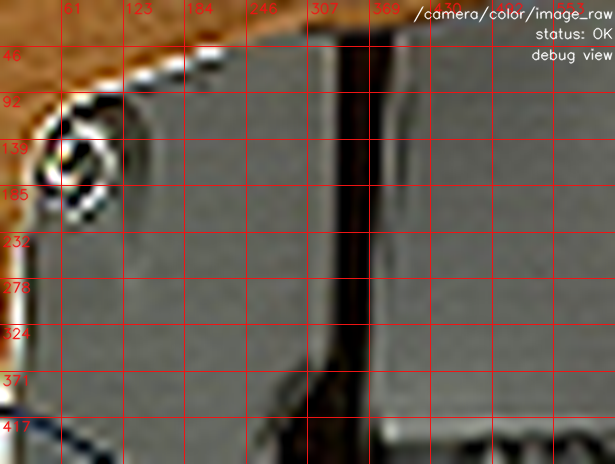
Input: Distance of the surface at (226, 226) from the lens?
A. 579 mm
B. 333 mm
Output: A. 579 mm
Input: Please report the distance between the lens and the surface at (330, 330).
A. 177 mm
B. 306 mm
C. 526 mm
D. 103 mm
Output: C. 526 mm
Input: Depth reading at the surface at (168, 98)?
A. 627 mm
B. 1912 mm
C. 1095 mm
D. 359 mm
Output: A. 627 mm
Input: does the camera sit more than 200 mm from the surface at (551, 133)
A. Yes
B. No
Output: A. Yes
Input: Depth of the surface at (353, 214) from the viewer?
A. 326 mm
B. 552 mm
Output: B. 552 mm
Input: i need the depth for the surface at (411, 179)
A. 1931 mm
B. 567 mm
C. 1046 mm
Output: B. 567 mm
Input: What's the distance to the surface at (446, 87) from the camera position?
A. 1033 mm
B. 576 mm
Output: B. 576 mm
